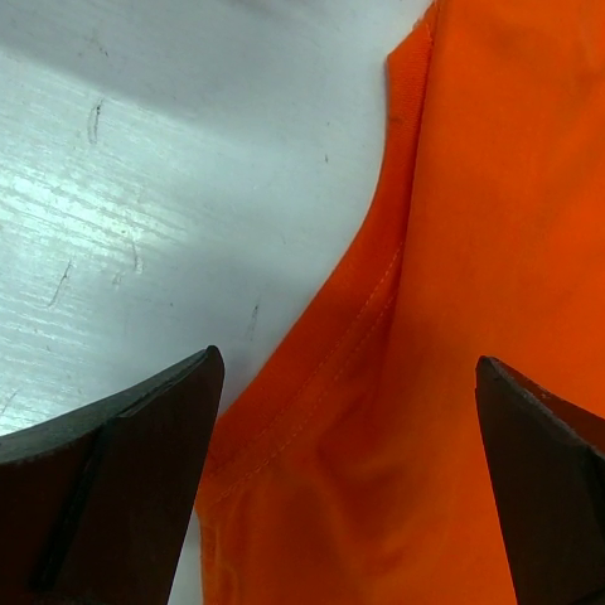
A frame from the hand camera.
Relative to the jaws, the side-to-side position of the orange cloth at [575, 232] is 10.6 centimeters to the right.
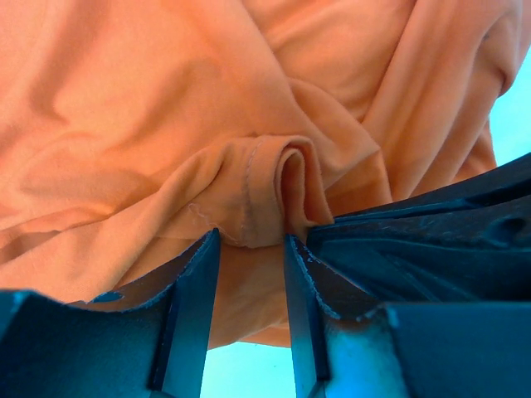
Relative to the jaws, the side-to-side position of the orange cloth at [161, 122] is 4.4 centimeters to the left.
